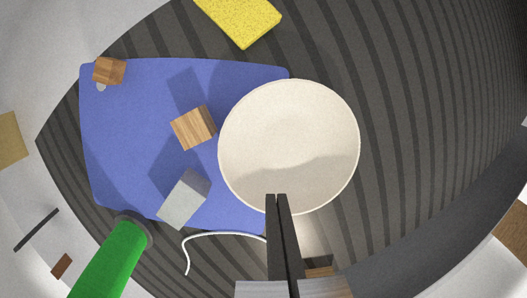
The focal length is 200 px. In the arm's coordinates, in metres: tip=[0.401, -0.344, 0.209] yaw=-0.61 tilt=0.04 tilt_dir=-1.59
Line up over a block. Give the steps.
Block: pixel (194, 127)
Where the gripper would land: (263, 138)
Gap right in the picture ≈ -0.083 m
Gap up in the picture ≈ 0.024 m
Picture right, in the arm's axes = (cos(yaw), sin(yaw)) = (cos(-0.61), sin(-0.61)) = (0.820, -0.573)
Picture up, in the arm's axes = (-sin(yaw), cos(yaw)) = (0.573, 0.820)
Move = gap right × picture right + gap up × picture up = -0.083 × (0.820, -0.573) + 0.024 × (0.573, 0.820) = (-0.054, 0.067) m
New position = tip + move = (0.401, -0.344) + (-0.054, 0.067) = (0.347, -0.277) m
Distance to move = √((-0.054)² + 0.067²) = 0.086 m
Already lined up (within 0.02 m)? 0.086 ≥ 0.02, so no
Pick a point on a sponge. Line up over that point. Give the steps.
Sponge: pixel (242, 18)
Where the gripper would land: (263, 138)
Gap right in the picture ≈ -0.028 m
Gap up in the picture ≈ 0.150 m
Picture right, in the arm's axes = (cos(yaw), sin(yaw)) = (cos(-0.61), sin(-0.61)) = (0.820, -0.573)
Picture up, in the arm's axes = (-sin(yaw), cos(yaw)) = (0.573, 0.820)
Move = gap right × picture right + gap up × picture up = -0.028 × (0.820, -0.573) + 0.150 × (0.573, 0.820) = (0.063, 0.139) m
New position = tip + move = (0.401, -0.344) + (0.063, 0.139) = (0.464, -0.205) m
Distance to move = √(0.063² + 0.139²) = 0.153 m
Already lined up (within 0.02 m)? 0.153 ≥ 0.02, so no
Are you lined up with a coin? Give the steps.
Coin: pixel (100, 86)
Where the gripper would land: (263, 138)
Gap right in the picture ≈ -0.254 m
Gap up in the picture ≈ 0.088 m
Picture right, in the arm's axes = (cos(yaw), sin(yaw)) = (cos(-0.61), sin(-0.61)) = (0.820, -0.573)
Picture up, in the arm's axes = (-sin(yaw), cos(yaw)) = (0.573, 0.820)
Move = gap right × picture right + gap up × picture up = -0.254 × (0.820, -0.573) + 0.088 × (0.573, 0.820) = (-0.158, 0.218) m
New position = tip + move = (0.401, -0.344) + (-0.158, 0.218) = (0.243, -0.126) m
Distance to move = √((-0.158)² + 0.218²) = 0.269 m
Lined up (within 0.02 m)? 0.269 ≥ 0.02, so no
